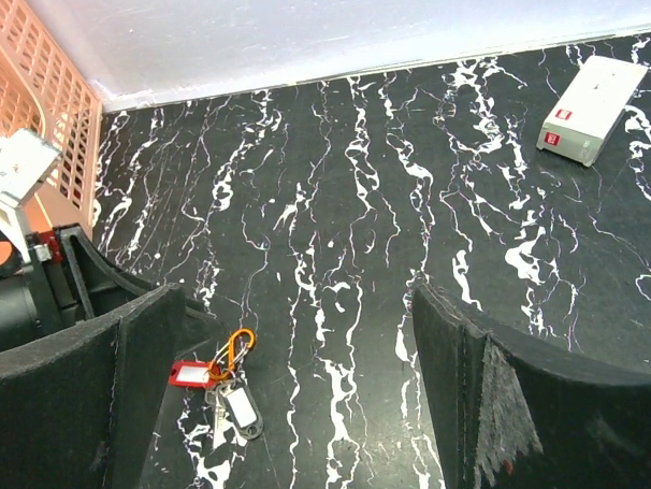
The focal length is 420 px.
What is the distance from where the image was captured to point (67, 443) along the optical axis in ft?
0.269

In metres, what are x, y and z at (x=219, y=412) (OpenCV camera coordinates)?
(-0.087, 0.138, 0.346)

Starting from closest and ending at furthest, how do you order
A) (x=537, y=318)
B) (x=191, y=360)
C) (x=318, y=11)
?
(x=537, y=318)
(x=191, y=360)
(x=318, y=11)

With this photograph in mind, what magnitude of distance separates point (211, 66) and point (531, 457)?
0.607 m

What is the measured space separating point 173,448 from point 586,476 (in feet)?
1.131

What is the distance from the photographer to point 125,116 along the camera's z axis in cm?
59.9

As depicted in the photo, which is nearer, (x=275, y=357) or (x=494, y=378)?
(x=494, y=378)

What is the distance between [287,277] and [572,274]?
0.811 ft

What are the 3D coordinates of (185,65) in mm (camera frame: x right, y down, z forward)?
(-193, -247, 577)

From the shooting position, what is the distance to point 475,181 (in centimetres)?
42.1

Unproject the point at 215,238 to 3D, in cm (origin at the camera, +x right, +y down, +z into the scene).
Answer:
(-11.7, -0.7, 44.6)

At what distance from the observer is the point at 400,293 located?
372 mm

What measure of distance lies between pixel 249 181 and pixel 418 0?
0.962 feet

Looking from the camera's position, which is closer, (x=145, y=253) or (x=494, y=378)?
(x=494, y=378)

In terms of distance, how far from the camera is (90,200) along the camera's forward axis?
512mm

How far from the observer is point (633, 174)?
39.0 cm

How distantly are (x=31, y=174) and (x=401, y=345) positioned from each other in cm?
28.3

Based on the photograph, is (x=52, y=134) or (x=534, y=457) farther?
(x=52, y=134)

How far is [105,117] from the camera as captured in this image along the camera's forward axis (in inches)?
23.94

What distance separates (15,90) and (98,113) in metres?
0.102

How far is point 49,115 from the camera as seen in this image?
481 mm

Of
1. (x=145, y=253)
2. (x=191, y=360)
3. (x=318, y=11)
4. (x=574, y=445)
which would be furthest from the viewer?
(x=318, y=11)

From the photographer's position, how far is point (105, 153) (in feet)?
1.847
